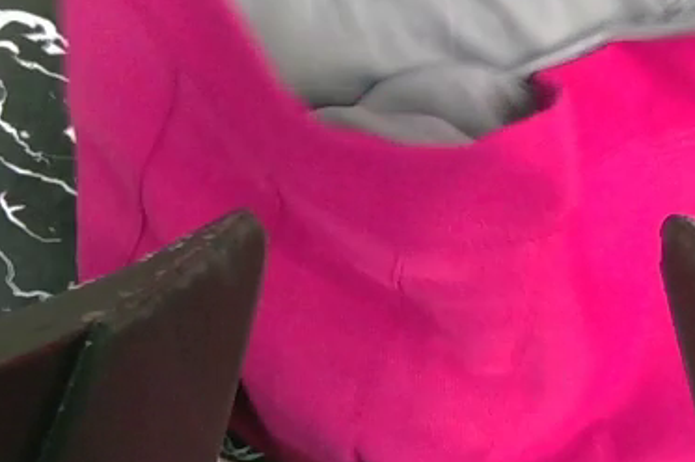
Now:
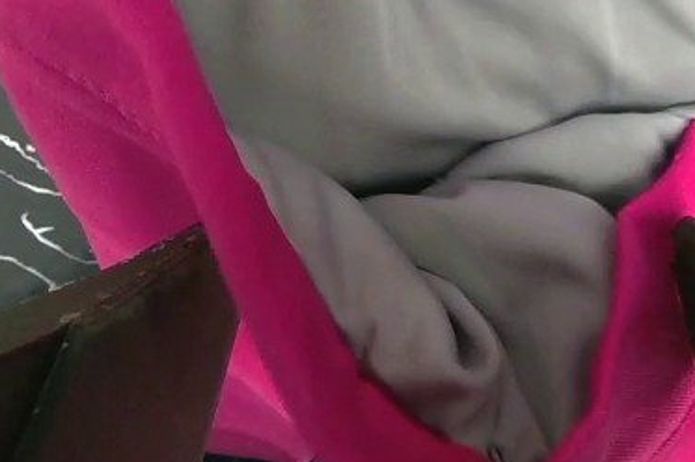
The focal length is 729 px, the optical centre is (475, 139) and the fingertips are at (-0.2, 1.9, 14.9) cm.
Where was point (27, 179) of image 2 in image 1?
[14, 161]
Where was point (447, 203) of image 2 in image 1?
[370, 114]
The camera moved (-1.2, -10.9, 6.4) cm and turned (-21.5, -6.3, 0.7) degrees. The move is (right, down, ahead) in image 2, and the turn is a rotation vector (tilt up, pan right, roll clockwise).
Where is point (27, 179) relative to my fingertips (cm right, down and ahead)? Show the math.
Same point in image 1: (14, 161)
Lens distortion: small
Corrected for the turn = (14, 161) rotated by (21.5, 6.3, -0.7) degrees = (96, -110)
Shift in y = -110 − 179 = -289 px
Pixels from centre = -110 − 139 = -249 px
Depth = (focal length × move down − pixels from centre × move ahead) ÷ shift = (729 × (-10.9) − (-249) × 6.4) ÷ (-289) = (-7946.1 − (-1593.6)) ÷ (-289) = -6352.5 ÷ (-289) = 22.0 cm
Right of the camera ≈ -13.7 cm
Down from the camera ≈ 1.2 cm
From the fingertips = (right, down, depth) − fingertips = (-13.7, 1.2, 22.0) − (-0.2, 1.9, 14.9) = (-13.5, -0.7, 7.1) cm
Between the fingers? no
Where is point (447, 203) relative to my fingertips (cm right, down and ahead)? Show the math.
Same point in image 1: (370, 114)
Lens distortion: small
Corrected for the turn = (370, 114) rotated by (21.5, 6.3, -0.7) degrees = (444, -175)
Shift in y = -175 − 203 = -378 px
Pixels from centre = -175 − 139 = -314 px
Depth = (focal length × move down − pixels from centre × move ahead) ÷ shift = (729 × (-10.9) − (-314) × 6.4) ÷ (-378) = (-7946.1 − (-2009.6)) ÷ (-378) = -5936.5 ÷ (-378) = 15.7 cm
Right of the camera = (x − centre x) × depth ÷ focal length = (447 − 475) × 15.7 ÷ 729 = -0.6 cm
Down from the camera = (y − centre y) × depth ÷ focal length = (203 − 139) × 15.7 ÷ 729 = 1.4 cm
From the fingertips = (right, down, depth) − fingertips = (-0.6, 1.4, 15.7) − (-0.2, 1.9, 14.9) = (-0.4, -0.5, 0.8) cm
Between the fingers? maybe
